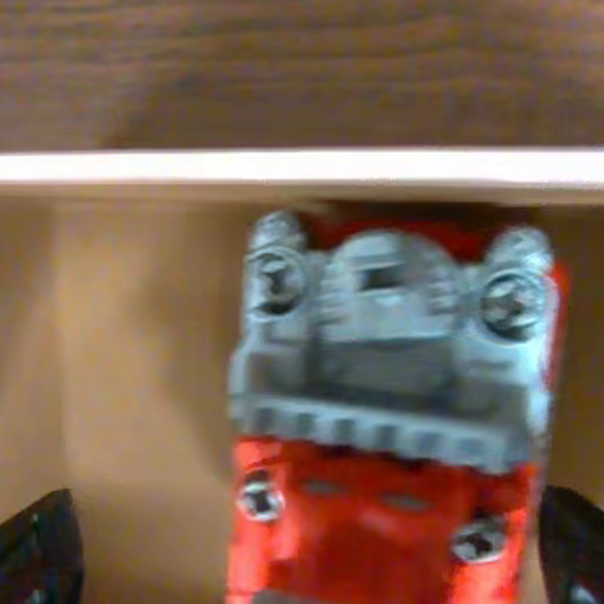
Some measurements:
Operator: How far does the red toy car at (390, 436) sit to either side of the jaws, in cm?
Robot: 1.7 centimeters to the right
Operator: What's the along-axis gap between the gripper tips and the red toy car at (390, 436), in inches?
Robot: 0.5 inches
